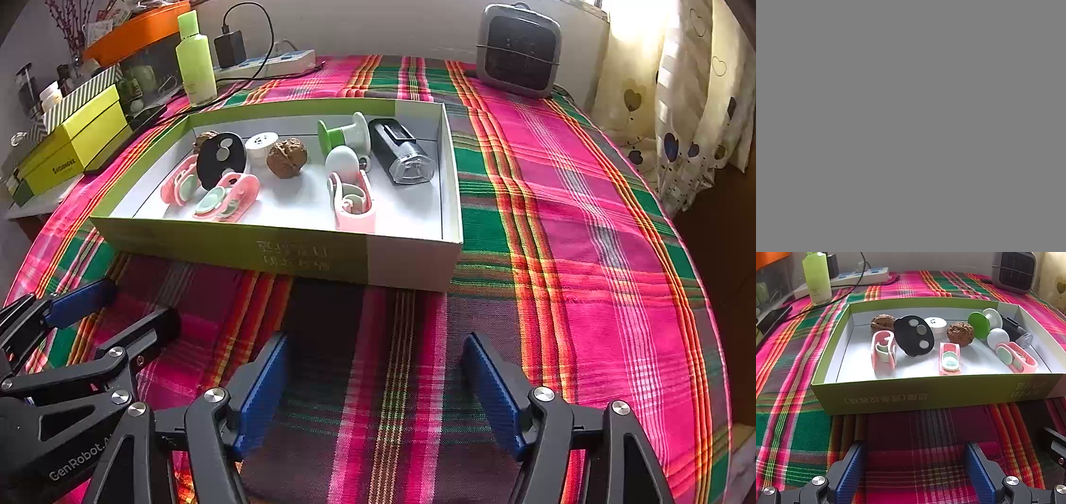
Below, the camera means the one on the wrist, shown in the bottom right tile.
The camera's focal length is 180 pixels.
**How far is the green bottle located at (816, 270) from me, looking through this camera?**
Approximately 273 millimeters.

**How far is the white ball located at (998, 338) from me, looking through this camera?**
Approximately 180 millimeters.

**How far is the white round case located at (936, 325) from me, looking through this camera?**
Approximately 193 millimeters.

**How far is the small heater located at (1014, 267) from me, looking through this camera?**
Approximately 339 millimeters.

